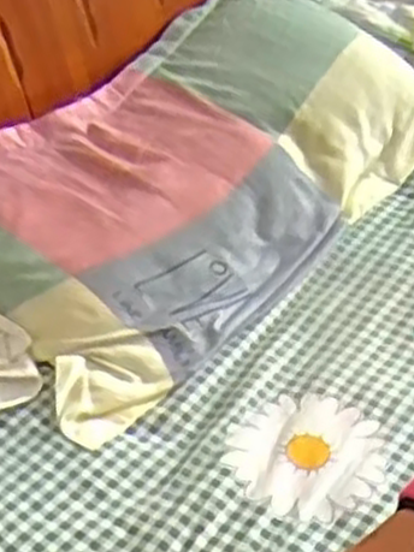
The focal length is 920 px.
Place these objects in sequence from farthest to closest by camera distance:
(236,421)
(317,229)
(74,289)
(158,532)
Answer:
(317,229)
(74,289)
(236,421)
(158,532)

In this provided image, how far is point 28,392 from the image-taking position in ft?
2.927

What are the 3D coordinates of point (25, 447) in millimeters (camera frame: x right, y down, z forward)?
(-167, 160, 845)

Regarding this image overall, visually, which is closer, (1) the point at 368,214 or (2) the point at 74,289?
(2) the point at 74,289

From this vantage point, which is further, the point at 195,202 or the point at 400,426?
the point at 195,202

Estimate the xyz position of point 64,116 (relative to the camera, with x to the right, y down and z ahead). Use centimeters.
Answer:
(-16.4, -18.4, 108.1)

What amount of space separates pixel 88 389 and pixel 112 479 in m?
0.107

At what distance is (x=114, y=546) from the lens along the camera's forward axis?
750mm

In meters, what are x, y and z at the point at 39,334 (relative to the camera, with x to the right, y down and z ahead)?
(-0.171, 0.061, 0.938)

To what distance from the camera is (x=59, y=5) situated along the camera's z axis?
3.703ft

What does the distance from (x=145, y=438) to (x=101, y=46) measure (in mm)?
570

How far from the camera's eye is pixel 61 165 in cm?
105.4

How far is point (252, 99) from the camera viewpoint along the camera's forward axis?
111.7 centimetres

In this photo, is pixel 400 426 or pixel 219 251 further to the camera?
pixel 219 251

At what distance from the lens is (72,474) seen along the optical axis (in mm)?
814

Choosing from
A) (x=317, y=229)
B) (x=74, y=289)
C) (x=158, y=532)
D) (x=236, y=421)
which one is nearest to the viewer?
(x=158, y=532)

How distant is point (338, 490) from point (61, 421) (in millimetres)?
275

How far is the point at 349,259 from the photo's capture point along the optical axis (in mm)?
1031

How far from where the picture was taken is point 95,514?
2.553ft

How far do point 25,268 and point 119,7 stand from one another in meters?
0.433

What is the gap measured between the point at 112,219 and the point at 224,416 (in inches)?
10.62

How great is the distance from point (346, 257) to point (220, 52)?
333 millimetres

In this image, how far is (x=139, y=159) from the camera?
1064 mm
